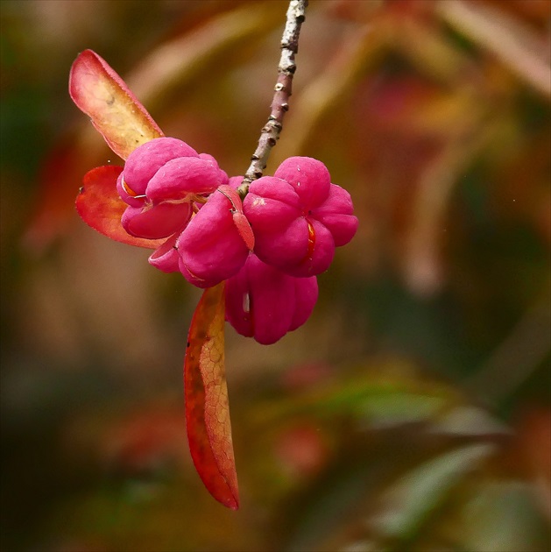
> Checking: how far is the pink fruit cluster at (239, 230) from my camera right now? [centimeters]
about 13.0 centimeters
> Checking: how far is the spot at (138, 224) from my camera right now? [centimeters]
about 13.8 centimeters
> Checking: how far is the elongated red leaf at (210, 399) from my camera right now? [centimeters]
about 13.4 centimeters
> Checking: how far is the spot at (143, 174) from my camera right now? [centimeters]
about 13.7 centimeters
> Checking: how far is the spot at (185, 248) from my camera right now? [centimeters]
about 13.3 centimeters
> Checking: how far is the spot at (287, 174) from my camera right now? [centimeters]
about 13.8 centimeters
